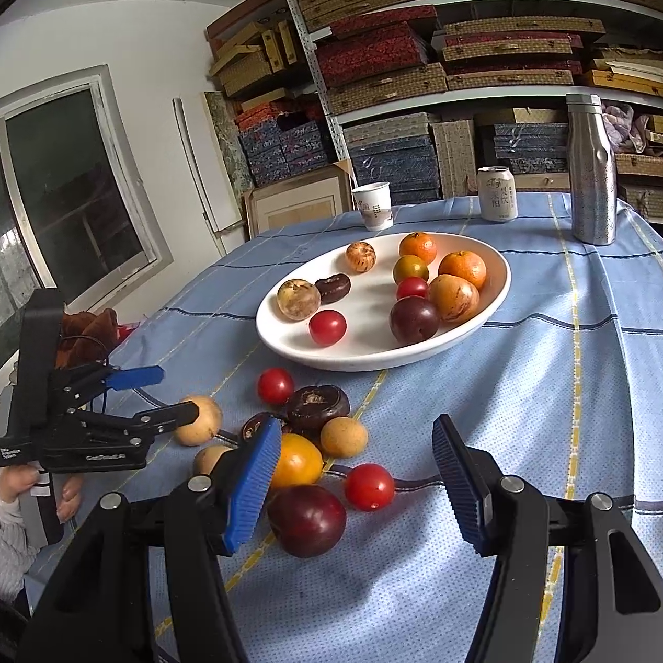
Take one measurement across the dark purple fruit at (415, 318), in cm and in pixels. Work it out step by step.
Actual size ≈ 3.9 cm
Edge pixels: (390, 325), (438, 313)
Size in the image = √((438 − 390)² + (325 − 313)²) = 49 px
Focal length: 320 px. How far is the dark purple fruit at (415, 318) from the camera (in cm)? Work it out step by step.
Depth = focal length × actual size / size in the image = 320 × 3.9 / 49 = 25.5 cm
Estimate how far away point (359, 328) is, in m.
0.303
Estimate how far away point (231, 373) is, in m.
0.312
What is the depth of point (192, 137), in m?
1.250
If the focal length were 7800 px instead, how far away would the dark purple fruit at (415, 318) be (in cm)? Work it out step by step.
Depth = focal length × actual size / size in the image = 7800 × 3.9 / 49 = 620.8 cm
